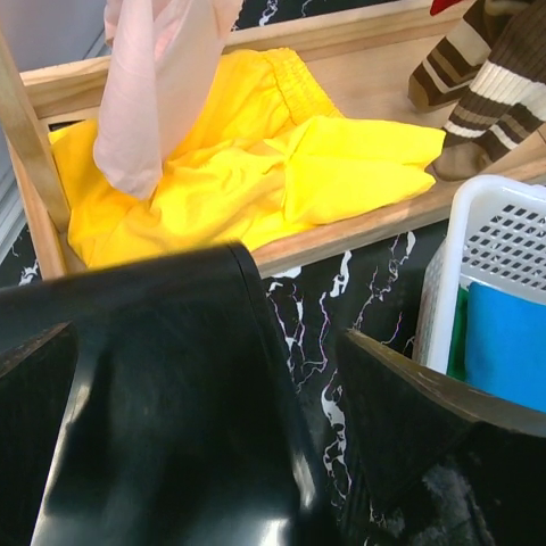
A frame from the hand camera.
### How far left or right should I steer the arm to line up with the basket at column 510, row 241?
Right: 26.5 cm.

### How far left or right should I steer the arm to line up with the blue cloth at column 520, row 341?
Right: 22.5 cm.

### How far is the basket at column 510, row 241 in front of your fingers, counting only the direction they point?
19.9 cm.

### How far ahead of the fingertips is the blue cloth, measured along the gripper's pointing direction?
9.2 cm.

